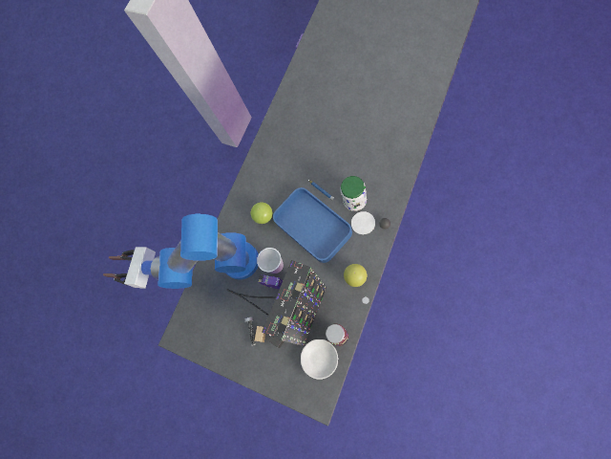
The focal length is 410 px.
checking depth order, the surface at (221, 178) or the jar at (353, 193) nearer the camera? The jar at (353, 193), I think.
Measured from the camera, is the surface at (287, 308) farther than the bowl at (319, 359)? No
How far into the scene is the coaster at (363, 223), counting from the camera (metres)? Estimated at 1.48m.
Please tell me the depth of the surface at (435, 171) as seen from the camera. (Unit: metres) About 2.41m.
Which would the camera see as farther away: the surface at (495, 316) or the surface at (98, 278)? Looks like the surface at (98, 278).
